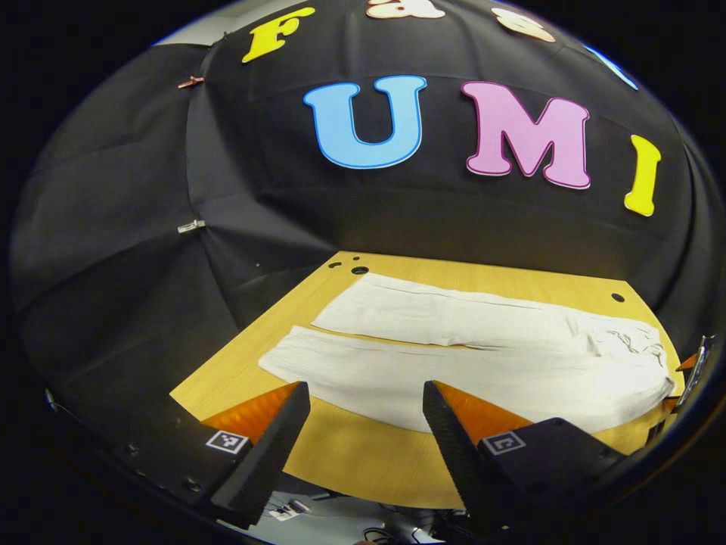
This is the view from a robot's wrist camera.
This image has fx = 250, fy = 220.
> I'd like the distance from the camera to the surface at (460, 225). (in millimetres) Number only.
581
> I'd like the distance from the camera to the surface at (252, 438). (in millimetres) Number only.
75
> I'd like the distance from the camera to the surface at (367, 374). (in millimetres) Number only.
341
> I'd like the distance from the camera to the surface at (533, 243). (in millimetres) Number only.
529
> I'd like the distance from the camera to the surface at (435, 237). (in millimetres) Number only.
629
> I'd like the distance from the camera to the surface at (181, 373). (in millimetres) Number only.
593
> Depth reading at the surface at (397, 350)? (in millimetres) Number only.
385
